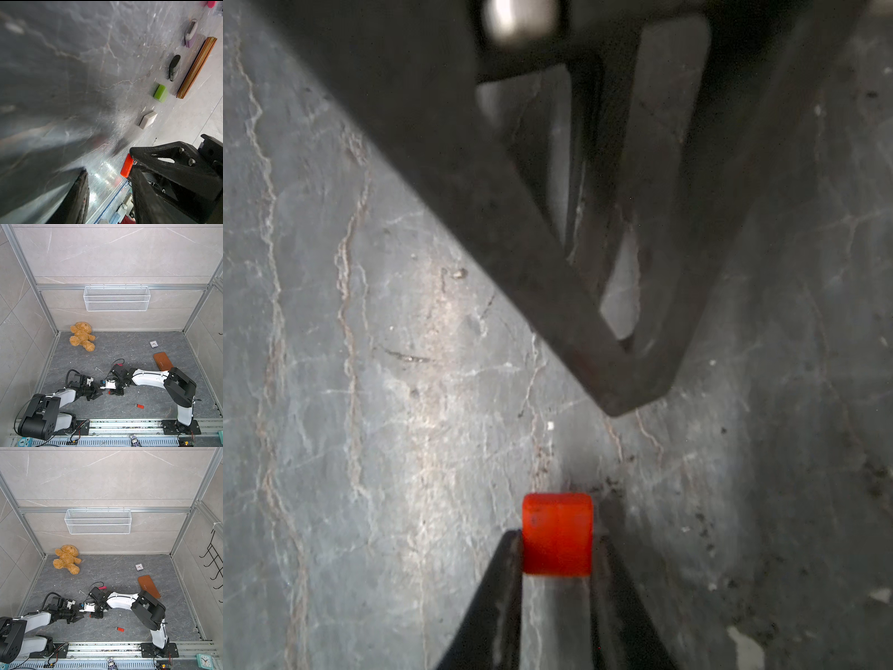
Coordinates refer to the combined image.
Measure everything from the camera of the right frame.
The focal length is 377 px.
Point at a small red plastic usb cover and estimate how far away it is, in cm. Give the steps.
Location: (557, 542)
Edge pixels: (522, 535), (592, 535)
Apparent span = 592 - 522 = 70 px
Actual span: about 1.7 cm
Depth = focal length * actual span / apparent span = 377 * 1.7 / 70 = 9.2 cm
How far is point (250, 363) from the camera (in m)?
0.12
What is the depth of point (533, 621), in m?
0.11
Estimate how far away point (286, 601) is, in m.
0.12
